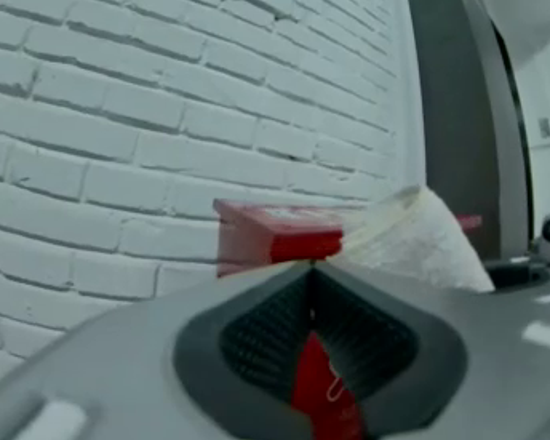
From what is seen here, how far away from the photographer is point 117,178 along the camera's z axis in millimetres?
317

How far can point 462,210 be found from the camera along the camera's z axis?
0.498 meters

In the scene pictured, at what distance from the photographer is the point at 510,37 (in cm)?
141.8

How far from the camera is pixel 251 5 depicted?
356 mm

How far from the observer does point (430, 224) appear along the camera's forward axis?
0.108m

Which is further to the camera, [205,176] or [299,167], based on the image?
[299,167]

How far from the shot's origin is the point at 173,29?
1.010 ft

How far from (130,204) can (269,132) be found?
0.257 metres

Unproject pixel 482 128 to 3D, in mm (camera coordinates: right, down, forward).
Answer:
(502, -187, 431)

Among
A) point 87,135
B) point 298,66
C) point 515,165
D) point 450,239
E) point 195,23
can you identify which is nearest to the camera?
point 450,239

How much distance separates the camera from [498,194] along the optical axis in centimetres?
41.9

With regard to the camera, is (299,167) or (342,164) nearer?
(299,167)

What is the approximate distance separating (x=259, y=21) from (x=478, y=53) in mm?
578

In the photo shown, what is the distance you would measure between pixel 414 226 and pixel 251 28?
46.6 cm

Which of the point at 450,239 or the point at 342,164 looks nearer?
the point at 450,239

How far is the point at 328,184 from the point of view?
48.2 cm

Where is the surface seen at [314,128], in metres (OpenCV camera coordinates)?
(0.079, -0.181, 0.453)

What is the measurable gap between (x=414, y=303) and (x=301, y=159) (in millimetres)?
404

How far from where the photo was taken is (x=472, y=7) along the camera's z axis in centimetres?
41.5

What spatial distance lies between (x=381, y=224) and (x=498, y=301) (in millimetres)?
73

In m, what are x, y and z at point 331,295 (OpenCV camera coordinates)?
(0.023, 0.032, 0.103)

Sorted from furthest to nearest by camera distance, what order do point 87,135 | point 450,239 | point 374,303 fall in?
point 87,135
point 450,239
point 374,303

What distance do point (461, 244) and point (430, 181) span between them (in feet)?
1.865
